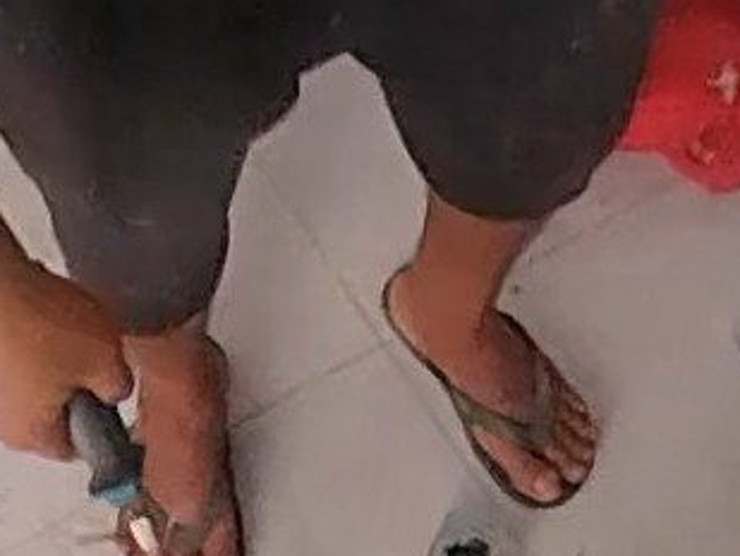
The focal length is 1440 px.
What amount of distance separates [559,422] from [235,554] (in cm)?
31.1

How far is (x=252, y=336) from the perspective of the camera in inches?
51.54

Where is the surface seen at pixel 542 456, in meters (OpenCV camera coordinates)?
(0.149, 0.157, 1.293)

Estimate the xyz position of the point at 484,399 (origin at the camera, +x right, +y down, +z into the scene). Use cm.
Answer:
(9.7, 10.5, 126.5)

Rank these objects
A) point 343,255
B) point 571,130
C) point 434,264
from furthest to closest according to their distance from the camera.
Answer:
1. point 343,255
2. point 434,264
3. point 571,130

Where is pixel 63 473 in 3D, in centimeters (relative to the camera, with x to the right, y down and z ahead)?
(-28.4, 18.2, 131.4)

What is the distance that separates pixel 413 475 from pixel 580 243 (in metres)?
0.30

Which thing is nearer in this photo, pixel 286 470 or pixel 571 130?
pixel 571 130

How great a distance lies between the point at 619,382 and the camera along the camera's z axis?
1.38m

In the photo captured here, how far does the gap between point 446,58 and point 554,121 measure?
0.294ft

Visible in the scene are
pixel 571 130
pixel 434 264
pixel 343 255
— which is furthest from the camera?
pixel 343 255

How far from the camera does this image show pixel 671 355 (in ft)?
4.58

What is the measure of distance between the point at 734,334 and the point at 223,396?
0.49 metres

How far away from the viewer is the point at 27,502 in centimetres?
130.9

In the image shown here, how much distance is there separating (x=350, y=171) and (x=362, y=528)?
33.5 centimetres

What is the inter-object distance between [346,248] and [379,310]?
66 millimetres

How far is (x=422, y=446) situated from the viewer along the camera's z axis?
4.351ft

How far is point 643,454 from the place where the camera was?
1356mm

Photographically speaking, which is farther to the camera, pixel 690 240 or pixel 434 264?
pixel 690 240

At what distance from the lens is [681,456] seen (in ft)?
4.45

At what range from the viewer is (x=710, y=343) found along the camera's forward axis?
4.601 ft

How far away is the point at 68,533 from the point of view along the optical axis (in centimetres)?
128.8
